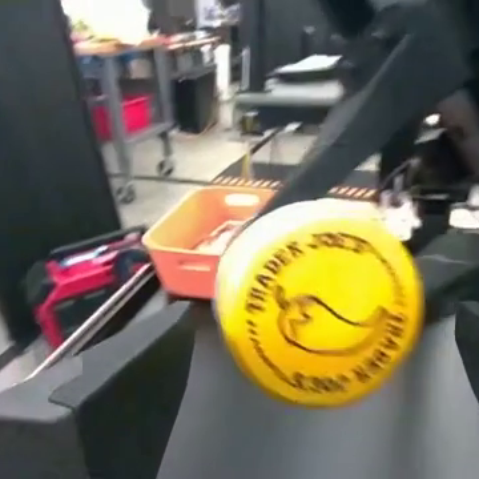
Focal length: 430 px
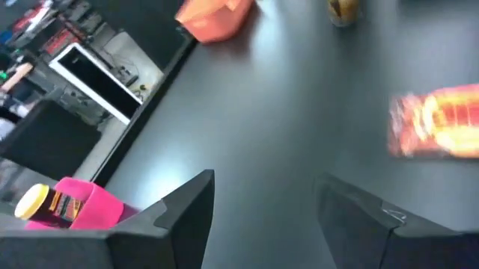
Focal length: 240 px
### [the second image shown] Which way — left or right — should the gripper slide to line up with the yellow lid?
left

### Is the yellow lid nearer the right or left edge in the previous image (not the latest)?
right

